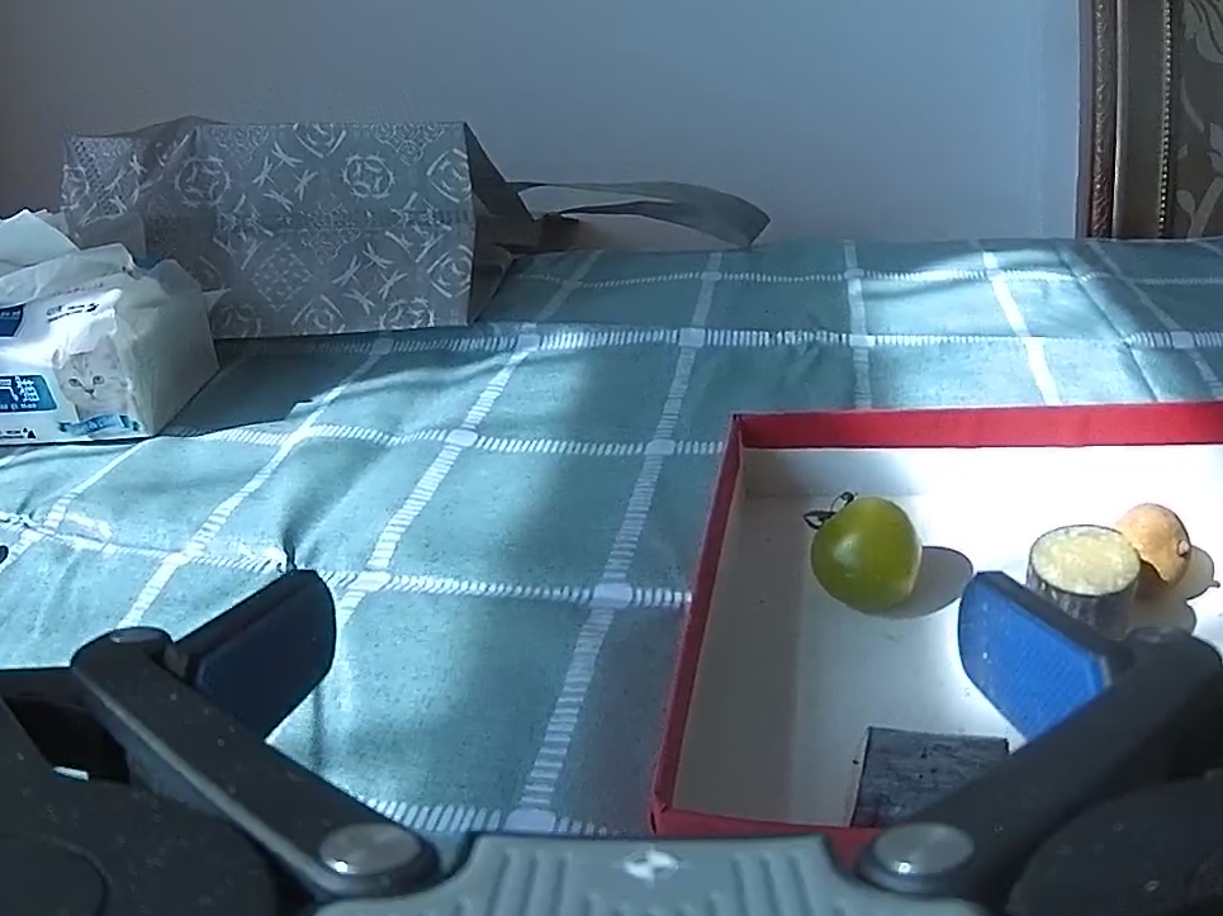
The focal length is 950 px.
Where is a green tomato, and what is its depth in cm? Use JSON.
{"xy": [864, 547], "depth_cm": 27.5}
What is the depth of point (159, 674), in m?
0.086
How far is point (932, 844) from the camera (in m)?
0.060
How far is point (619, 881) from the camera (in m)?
0.056
